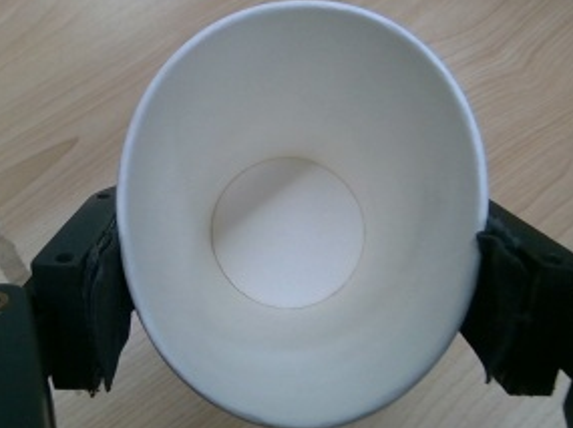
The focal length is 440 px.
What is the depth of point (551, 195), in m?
0.20
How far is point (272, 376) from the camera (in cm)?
8.5
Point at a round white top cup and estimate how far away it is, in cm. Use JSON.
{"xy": [302, 181], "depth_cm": 14.3}
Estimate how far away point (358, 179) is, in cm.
12.8
